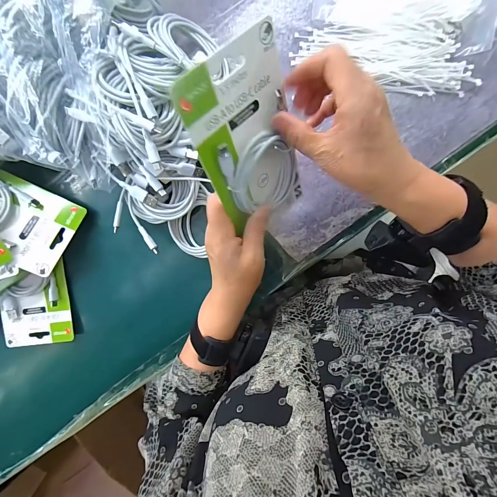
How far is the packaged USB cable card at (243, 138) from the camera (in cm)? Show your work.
Edges: (217, 50), (288, 204)
Real size ~ 15.4 cm
Apparent size = sqrt((288 - 217)**2 + (204 - 50)**2) = 170 px
Focal length ~ 280 px
Distance from the camera = focal length * real size / apparent size = 280 * 15.4 / 170 = 25.4 cm
